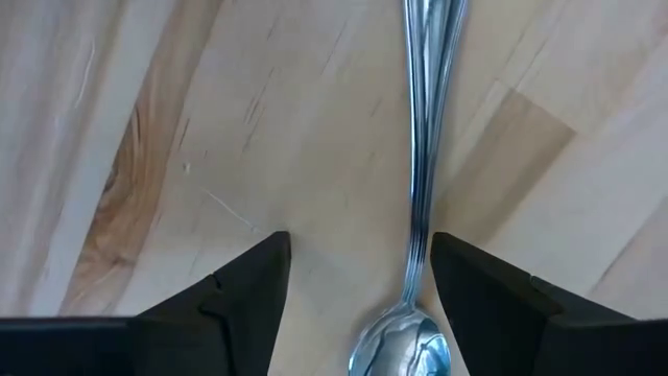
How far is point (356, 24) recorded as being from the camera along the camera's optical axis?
0.270 ft

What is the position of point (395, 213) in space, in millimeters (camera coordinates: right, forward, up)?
(18, 103, -7)

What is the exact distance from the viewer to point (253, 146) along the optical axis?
0.291ft

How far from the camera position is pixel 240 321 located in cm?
6.3

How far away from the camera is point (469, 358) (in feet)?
0.273

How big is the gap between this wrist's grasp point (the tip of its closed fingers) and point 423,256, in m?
0.018

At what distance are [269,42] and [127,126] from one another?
0.040 meters

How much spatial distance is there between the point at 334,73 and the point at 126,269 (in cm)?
8.0

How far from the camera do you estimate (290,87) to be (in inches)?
3.34

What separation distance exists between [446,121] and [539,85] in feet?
0.095

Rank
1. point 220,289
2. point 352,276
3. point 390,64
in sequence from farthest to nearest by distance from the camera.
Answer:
1. point 352,276
2. point 390,64
3. point 220,289

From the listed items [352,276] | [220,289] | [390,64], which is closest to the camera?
[220,289]

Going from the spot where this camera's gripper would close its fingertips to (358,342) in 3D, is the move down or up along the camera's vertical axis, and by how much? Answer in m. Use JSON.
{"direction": "down", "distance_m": 0.034}

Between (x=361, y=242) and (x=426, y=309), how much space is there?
39 mm

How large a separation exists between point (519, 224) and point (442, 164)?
38mm

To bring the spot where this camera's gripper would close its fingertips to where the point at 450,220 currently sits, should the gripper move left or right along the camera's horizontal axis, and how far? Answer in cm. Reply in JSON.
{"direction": "right", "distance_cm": 2.6}

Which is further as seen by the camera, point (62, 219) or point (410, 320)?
point (410, 320)

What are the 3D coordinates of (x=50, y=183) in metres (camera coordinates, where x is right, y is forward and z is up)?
(-0.072, 0.084, 0.002)

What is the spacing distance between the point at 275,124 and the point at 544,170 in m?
0.084

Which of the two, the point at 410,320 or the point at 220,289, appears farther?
the point at 410,320

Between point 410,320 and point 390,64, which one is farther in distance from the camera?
point 410,320

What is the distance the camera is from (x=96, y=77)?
3.03 inches

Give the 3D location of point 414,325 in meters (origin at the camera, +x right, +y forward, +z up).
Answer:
(0.027, 0.117, -0.047)

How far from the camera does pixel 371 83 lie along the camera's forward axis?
88mm

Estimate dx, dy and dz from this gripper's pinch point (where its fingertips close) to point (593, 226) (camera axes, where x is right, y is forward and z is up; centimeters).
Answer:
(8.0, 0.8, 0.7)

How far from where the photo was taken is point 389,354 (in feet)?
0.388

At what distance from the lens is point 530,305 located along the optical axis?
0.062 meters
